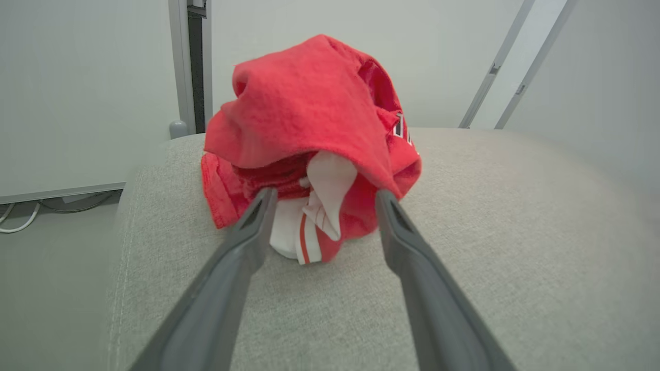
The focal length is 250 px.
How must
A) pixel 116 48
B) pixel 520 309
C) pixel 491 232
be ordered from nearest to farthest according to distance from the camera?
pixel 520 309
pixel 491 232
pixel 116 48

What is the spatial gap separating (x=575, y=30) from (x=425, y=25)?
1.678 feet

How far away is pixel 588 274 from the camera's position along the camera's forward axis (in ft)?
0.804

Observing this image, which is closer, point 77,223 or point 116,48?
point 116,48

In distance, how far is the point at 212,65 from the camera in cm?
56.1

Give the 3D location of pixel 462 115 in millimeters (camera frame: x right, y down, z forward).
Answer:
(608, -310, 1140)

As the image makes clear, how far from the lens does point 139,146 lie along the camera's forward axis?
586mm

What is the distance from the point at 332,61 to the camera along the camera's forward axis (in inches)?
5.44

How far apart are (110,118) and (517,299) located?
741mm

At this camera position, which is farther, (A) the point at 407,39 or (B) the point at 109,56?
(A) the point at 407,39

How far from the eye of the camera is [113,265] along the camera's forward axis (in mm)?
205

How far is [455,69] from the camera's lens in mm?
932

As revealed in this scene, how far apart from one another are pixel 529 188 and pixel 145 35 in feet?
2.396

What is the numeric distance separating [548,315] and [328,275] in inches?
7.21

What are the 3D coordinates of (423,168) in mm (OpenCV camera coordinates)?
(135, -22, 358)

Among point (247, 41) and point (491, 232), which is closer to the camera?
point (491, 232)

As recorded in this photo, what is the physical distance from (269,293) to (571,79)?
1.124 metres

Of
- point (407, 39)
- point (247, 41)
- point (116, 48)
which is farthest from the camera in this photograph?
point (407, 39)

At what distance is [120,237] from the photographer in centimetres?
22.6

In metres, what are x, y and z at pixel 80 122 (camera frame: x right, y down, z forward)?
(-0.517, -0.126, 0.500)

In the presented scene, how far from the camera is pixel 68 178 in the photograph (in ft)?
1.801

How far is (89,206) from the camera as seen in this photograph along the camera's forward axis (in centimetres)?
62.4

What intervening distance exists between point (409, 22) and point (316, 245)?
30.95 inches
